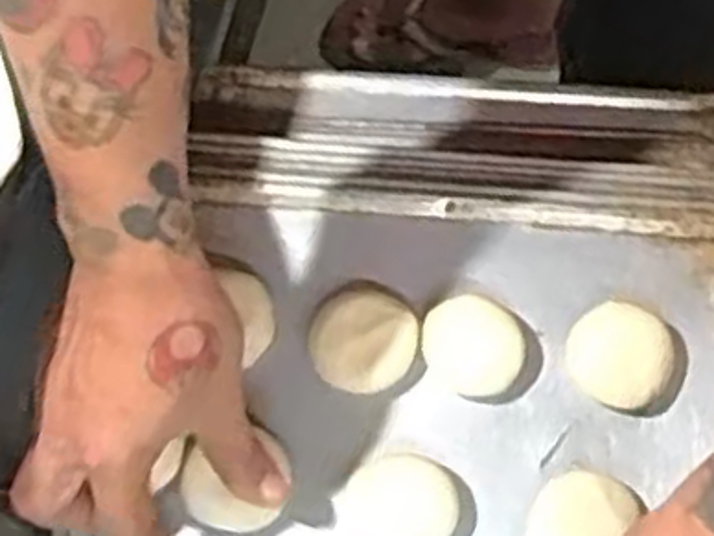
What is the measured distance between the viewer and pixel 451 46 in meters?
1.296

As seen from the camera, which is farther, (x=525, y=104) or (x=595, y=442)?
(x=525, y=104)

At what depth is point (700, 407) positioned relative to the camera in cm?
55.4

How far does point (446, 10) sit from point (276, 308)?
78.2cm

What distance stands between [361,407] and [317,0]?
906 mm

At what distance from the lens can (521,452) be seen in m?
0.559

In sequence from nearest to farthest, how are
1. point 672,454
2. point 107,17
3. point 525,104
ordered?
1. point 107,17
2. point 672,454
3. point 525,104

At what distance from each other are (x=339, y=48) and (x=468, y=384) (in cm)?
80.7

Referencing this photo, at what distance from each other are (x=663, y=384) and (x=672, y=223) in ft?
0.280

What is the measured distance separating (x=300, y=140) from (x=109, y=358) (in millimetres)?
232

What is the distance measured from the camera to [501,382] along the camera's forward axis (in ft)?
1.844

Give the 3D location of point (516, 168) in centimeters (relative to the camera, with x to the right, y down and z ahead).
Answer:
(8.6, -5.4, 63.0)

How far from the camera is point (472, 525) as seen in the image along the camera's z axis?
547mm

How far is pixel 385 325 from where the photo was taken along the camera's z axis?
1.861 ft

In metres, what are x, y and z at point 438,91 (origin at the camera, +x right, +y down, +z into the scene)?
(0.050, -0.106, 0.707)

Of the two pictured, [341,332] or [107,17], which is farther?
[341,332]

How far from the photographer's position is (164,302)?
1.508 feet

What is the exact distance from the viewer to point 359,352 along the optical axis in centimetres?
56.3

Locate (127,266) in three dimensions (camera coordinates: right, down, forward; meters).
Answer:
(-0.086, 0.000, 0.451)

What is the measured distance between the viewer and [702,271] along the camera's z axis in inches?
22.61

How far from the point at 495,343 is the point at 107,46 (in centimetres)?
23.7

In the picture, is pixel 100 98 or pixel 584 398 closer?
pixel 100 98

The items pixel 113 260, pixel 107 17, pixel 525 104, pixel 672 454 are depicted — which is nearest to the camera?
pixel 107 17
